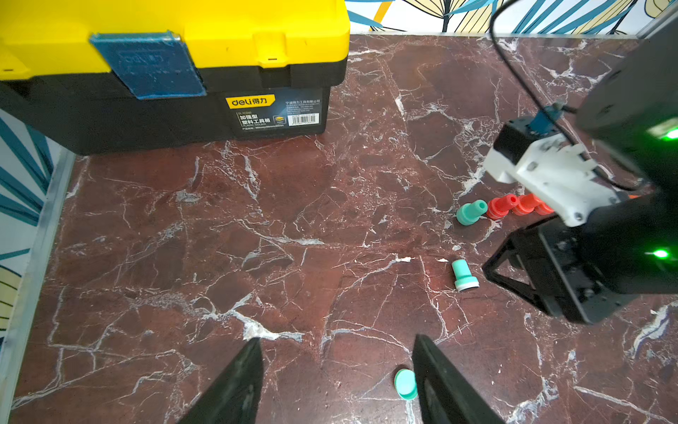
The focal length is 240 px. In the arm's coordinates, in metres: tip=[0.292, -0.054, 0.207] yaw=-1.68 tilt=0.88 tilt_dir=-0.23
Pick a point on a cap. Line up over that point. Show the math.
Cap: at (406, 384)
Spot straight below the gripper: (314, 327)
Gap right in the image: about 0.104 m
Gap up in the image: about -0.054 m
Image right, in the arm's axes = (cos(yaw), sin(yaw)) = (cos(-1.68), sin(-1.68)) = (-0.109, -0.994)
Image up, in the arm's axes = (-sin(yaw), cos(yaw)) = (0.994, -0.109)
Move = gap right * image right + gap up * image up = 0.104 * (-0.109, -0.994) + (-0.054) * (0.994, -0.109) = (-0.065, -0.097) m
New position = tip + move = (0.292, -0.054) + (-0.065, -0.097) = (0.227, -0.151) m
Distance to move = sqrt((-0.065)^2 + (-0.097)^2) = 0.117 m
Already lined up (within 0.02 m)? 0.117 >= 0.02, so no
